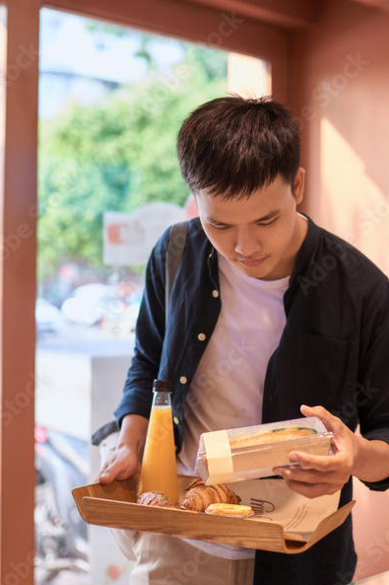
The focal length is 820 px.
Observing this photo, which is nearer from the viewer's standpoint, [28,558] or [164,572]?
[164,572]

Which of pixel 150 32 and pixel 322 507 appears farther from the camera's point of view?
pixel 150 32

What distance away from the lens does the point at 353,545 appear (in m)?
1.77

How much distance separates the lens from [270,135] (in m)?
1.46

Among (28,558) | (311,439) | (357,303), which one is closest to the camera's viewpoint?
(311,439)

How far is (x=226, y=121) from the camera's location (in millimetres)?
1472

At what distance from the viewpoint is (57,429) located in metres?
2.88

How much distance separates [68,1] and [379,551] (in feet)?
7.99

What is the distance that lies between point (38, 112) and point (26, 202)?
0.32m

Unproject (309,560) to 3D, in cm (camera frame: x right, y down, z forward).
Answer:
(24, 55, 167)

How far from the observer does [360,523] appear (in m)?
3.39

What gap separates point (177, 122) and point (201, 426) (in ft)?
5.80

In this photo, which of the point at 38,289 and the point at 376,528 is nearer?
the point at 38,289

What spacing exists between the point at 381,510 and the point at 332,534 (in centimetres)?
176

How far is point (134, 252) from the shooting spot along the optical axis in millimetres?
3050

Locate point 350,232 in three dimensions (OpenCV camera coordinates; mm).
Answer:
(667, -258, 3468)

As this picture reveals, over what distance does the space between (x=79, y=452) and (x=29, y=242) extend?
0.76m

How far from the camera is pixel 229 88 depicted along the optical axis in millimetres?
3447

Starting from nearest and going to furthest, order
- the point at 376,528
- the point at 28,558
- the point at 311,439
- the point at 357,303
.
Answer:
1. the point at 311,439
2. the point at 357,303
3. the point at 28,558
4. the point at 376,528

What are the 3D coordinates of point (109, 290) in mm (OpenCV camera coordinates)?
(-307, -8, 2990)

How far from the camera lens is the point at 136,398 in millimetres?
1832

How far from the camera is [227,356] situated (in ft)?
5.66

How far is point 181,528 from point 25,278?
159 centimetres
